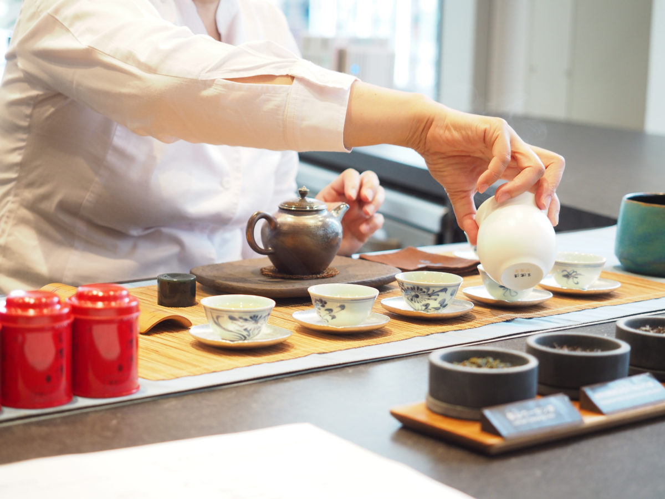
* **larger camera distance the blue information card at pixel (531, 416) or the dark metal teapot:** dark metal teapot
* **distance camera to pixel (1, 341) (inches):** 41.1
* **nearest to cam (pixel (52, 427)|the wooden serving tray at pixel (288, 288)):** pixel (52, 427)
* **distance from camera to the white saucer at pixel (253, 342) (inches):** 47.4
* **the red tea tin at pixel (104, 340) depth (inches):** 42.2
